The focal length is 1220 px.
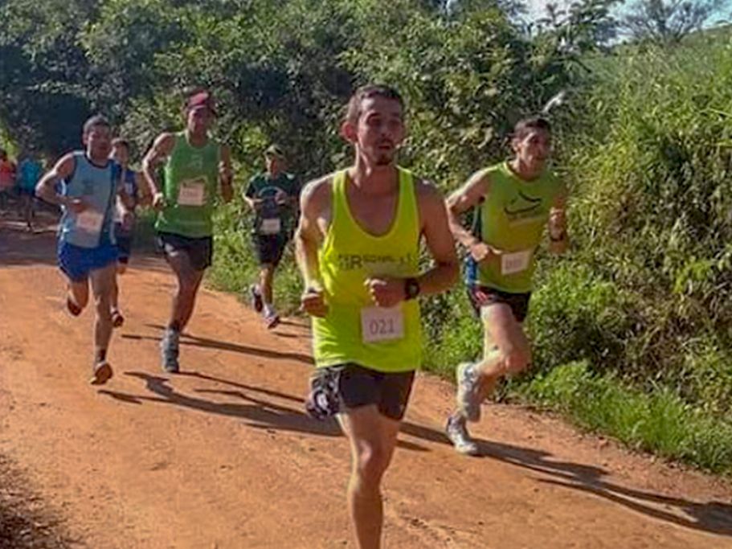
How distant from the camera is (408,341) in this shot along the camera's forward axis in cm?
485

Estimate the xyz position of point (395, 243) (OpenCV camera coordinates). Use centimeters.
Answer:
(12, -12, 473)

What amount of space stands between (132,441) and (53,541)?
5.94 feet

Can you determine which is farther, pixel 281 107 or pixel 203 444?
pixel 281 107

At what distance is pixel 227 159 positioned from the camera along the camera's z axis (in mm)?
9292

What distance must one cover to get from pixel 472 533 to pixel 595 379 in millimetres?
2954

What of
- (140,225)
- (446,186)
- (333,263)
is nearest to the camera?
(333,263)

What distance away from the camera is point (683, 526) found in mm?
6289

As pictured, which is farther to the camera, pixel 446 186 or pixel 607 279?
pixel 446 186

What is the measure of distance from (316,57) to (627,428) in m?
9.60

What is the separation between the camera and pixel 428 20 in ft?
38.7

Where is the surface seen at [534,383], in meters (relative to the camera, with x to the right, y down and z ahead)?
(1.22, 0.79, 8.82)

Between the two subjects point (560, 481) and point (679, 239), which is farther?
point (679, 239)

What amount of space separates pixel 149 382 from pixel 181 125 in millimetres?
10543

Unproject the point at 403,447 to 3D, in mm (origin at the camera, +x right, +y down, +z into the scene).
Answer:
(229, 1046, 7388)

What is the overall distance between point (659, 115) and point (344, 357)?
4.94 m

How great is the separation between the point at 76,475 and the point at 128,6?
18129mm

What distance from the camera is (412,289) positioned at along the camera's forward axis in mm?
4677

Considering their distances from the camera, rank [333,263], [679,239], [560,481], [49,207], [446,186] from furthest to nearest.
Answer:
[49,207] → [446,186] → [679,239] → [560,481] → [333,263]

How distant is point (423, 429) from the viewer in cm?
788

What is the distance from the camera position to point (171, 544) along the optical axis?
5543 mm

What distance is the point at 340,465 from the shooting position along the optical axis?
691 cm

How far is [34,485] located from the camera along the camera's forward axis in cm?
624
